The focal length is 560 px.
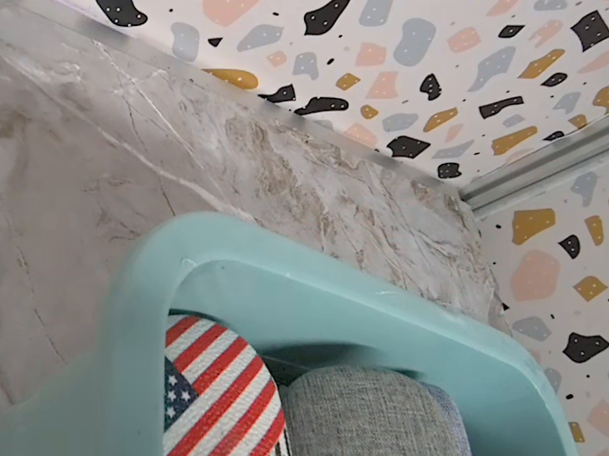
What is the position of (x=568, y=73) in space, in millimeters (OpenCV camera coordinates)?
(250, -147, 671)

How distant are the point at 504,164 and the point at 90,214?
0.615 meters

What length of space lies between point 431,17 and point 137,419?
0.500 metres

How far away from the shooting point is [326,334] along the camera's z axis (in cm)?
21.3

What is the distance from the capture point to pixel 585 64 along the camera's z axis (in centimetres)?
66.6

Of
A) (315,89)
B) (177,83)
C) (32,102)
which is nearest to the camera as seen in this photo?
(32,102)

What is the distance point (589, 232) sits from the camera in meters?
0.790

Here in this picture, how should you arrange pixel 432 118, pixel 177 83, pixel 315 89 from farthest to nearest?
1. pixel 432 118
2. pixel 315 89
3. pixel 177 83

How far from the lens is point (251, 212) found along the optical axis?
46.1 centimetres

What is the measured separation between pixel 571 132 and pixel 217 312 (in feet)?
2.284

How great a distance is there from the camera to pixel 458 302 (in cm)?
67.5

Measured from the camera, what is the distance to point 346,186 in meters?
0.591

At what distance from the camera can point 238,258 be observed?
0.536 ft

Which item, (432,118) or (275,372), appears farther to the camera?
(432,118)

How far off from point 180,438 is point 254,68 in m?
0.436

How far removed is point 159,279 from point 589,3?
55.8cm

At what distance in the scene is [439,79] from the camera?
630mm

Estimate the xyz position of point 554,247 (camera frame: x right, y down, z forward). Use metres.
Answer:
(0.287, 0.022, 0.809)

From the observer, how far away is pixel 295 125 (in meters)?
0.589

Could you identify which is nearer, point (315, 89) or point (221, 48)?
point (221, 48)

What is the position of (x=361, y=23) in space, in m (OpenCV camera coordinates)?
(0.043, -0.167, 0.530)

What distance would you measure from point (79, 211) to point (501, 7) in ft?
1.352

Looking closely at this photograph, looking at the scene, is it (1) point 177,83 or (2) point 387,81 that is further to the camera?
(2) point 387,81
